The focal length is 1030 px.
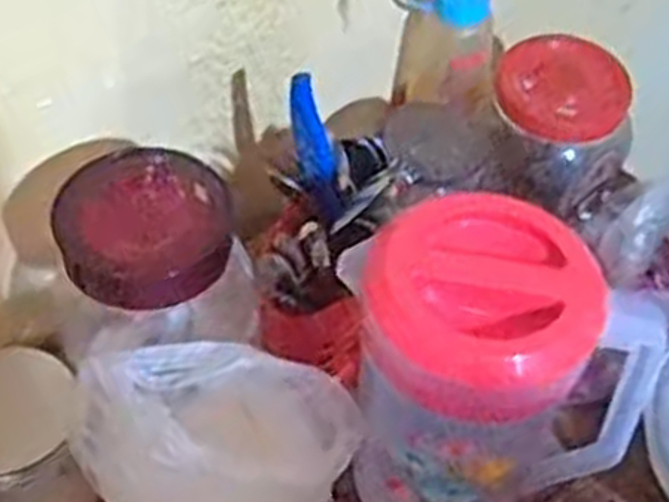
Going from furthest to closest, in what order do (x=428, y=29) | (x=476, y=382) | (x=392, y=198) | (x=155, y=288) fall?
(x=428, y=29) → (x=392, y=198) → (x=155, y=288) → (x=476, y=382)

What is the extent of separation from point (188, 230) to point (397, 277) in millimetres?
147

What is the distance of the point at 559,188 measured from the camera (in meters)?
0.816

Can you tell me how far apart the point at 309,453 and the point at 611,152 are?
0.407 metres

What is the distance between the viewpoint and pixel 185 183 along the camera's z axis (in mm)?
616

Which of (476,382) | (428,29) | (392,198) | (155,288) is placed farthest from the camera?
(428,29)

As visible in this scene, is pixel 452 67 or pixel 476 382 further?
pixel 452 67

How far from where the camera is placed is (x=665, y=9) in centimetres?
217.8

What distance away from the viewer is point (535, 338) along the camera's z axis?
1.739 ft

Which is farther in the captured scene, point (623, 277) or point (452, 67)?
point (452, 67)

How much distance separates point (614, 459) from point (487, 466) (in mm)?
91

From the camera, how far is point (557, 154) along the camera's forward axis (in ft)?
2.632

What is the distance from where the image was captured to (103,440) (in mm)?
547

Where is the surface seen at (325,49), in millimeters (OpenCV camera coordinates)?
(-7, -156, 799)

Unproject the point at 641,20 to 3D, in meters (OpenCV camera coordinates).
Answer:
(0.670, -0.504, 2.228)

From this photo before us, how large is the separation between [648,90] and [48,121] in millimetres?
1908

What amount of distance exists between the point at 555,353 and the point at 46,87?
34.9 centimetres

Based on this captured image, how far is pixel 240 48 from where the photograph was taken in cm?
74.1

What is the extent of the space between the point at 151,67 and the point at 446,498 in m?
0.342

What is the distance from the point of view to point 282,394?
22.71 inches

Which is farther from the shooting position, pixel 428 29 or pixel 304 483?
pixel 428 29

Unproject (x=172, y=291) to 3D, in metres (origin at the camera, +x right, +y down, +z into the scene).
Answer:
(-0.096, 0.024, 0.608)

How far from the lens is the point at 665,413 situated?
2.285 feet
